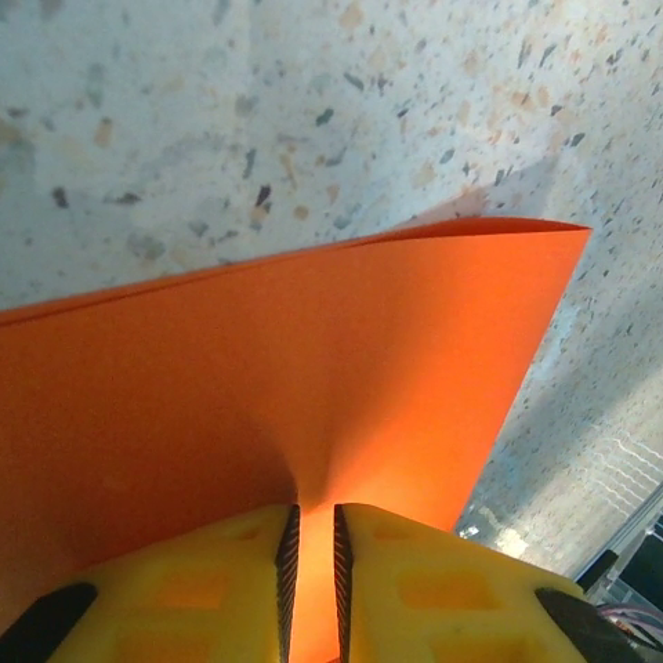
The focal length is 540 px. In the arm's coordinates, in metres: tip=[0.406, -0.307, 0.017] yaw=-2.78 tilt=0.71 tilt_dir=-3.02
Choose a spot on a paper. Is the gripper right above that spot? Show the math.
Paper: at (281, 359)
Where the gripper would land: (305, 519)
Offset right in the picture ≈ -0.004 m
Offset up in the picture ≈ 0.038 m
Picture right, in the arm's axes = (cos(yaw), sin(yaw)) = (cos(-2.78), sin(-2.78)) = (-0.935, -0.354)
Picture up, in the arm's axes = (-sin(yaw), cos(yaw)) = (0.354, -0.935)
Move = offset right × picture right + offset up × picture up = -0.004 × (-0.935, -0.354) + 0.038 × (0.354, -0.935) = (0.017, -0.034) m
New position = tip + move = (0.406, -0.307) + (0.017, -0.034) = (0.423, -0.341) m
Distance to move = √(0.017² + (-0.034)²) = 0.038 m
Lined up (within 0.02 m)? 0.038 ≥ 0.02, so no
